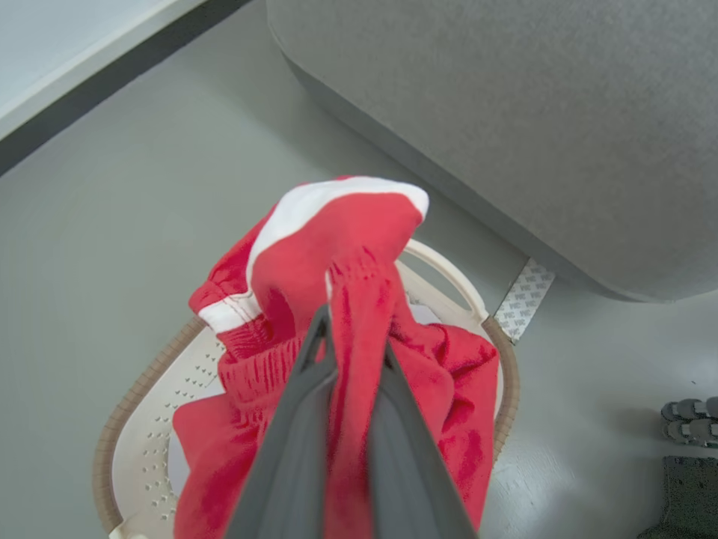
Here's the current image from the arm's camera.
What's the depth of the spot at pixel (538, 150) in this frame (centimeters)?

31.6 centimeters.

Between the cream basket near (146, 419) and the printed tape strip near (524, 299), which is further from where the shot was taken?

The printed tape strip.

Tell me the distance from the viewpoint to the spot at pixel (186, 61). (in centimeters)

55.9 centimeters.

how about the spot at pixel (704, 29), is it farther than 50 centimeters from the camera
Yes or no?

No.

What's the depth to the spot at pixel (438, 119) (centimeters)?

36.1 centimeters.

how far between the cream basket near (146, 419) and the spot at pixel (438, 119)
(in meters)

0.371 meters.

